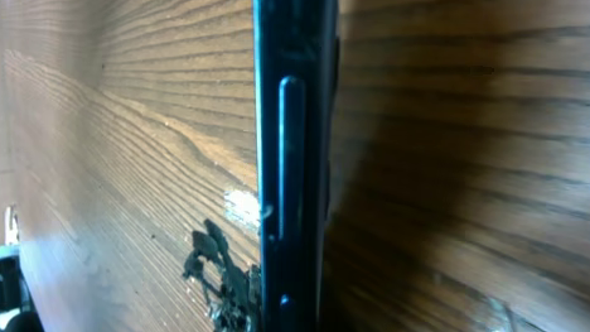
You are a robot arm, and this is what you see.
The picture puts the spot at pixel x=64, y=112 at a depth of 40.8 centimeters.
The spot at pixel x=216, y=144 lies at roughly 19.2 centimeters from the camera.
The real-world distance between the spot at pixel x=462, y=203 and the spot at pixel x=54, y=153 is approximately 47.6 centimeters.
Going straight from the spot at pixel x=216, y=144 to the spot at pixel x=584, y=105 covers 14.6 centimeters.
The estimated distance from the spot at pixel x=532, y=290 to the spot at pixel x=523, y=256 is 0.8 centimeters.
Measured from the camera, the spot at pixel x=584, y=105 is 8.2 centimeters away.
Of the spot at pixel x=532, y=290 and the spot at pixel x=54, y=153, the one sitting further away is the spot at pixel x=54, y=153.
